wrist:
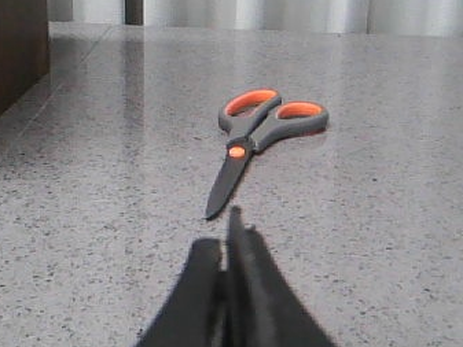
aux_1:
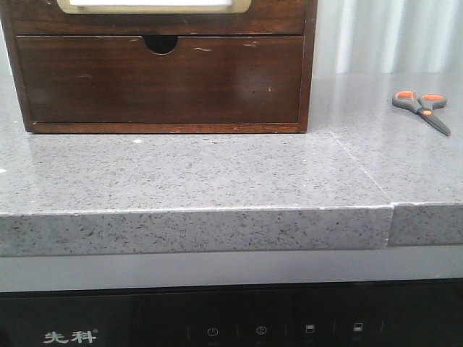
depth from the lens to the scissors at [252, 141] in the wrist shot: 45.4 cm.
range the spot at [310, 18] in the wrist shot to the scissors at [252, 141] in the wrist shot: 37.6 cm.
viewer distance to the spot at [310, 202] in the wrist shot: 39.4 cm.
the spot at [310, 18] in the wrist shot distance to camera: 78.5 cm.
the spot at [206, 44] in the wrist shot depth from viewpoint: 71.6 cm.
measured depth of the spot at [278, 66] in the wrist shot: 65.2 cm.
